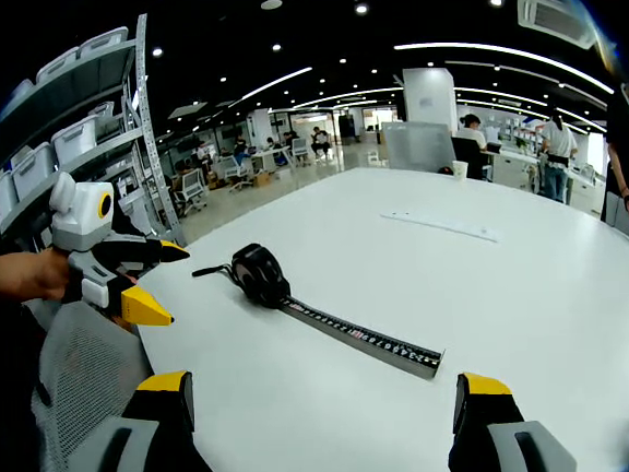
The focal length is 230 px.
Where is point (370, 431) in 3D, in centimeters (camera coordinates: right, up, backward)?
(4.8, -17.0, -14.5)

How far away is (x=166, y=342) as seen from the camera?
0.28 meters

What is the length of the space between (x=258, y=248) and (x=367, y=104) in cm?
597.4

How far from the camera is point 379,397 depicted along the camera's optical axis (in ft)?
0.57

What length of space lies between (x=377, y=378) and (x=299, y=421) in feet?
0.29

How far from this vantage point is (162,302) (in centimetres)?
38.1

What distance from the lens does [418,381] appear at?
180 mm

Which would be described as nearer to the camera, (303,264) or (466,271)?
(466,271)

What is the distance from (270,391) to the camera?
19.9 cm

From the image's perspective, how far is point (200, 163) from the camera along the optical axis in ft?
16.17

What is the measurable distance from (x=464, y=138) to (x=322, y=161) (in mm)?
3541

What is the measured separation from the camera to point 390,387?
18.2 cm

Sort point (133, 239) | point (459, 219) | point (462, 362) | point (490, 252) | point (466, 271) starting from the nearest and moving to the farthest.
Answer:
1. point (462, 362)
2. point (133, 239)
3. point (466, 271)
4. point (490, 252)
5. point (459, 219)

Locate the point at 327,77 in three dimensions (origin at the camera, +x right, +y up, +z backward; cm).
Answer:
(24.3, 379.7, -454.4)

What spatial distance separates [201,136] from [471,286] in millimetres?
6337

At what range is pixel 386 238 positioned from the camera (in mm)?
455

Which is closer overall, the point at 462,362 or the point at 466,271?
the point at 462,362

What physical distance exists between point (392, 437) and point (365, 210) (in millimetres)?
536

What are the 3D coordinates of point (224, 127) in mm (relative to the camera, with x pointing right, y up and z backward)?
(-2354, 2897, -5278)

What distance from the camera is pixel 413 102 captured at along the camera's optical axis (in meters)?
4.22

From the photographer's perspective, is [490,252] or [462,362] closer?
[462,362]

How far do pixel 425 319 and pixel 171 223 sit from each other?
1.08 meters

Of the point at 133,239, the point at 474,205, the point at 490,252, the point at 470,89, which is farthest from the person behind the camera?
the point at 470,89
